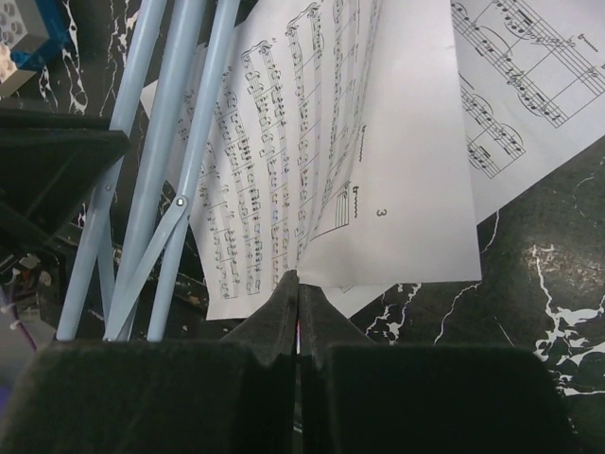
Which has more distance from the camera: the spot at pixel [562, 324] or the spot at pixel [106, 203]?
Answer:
The spot at pixel [106, 203].
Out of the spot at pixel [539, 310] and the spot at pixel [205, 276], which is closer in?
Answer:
The spot at pixel [539, 310].
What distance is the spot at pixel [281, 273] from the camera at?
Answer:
Approx. 29.2 centimetres.
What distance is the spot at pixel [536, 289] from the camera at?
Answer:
Approx. 22.0 centimetres.
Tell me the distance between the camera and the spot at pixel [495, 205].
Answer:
Approx. 21.7 centimetres.
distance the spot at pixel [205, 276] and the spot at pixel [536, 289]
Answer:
Approx. 25.6 centimetres.
